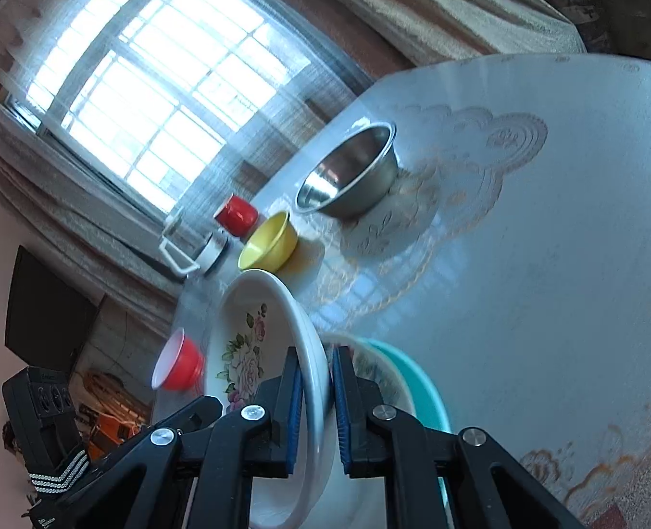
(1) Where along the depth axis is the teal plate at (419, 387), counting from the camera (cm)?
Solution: Somewhere near 14.8 centimetres.
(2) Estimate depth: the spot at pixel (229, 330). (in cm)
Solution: I'd say 18.5 centimetres.
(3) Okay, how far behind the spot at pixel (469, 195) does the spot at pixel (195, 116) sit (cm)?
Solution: 86.2 centimetres.
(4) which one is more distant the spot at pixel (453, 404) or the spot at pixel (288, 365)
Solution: That would be the spot at pixel (453, 404).
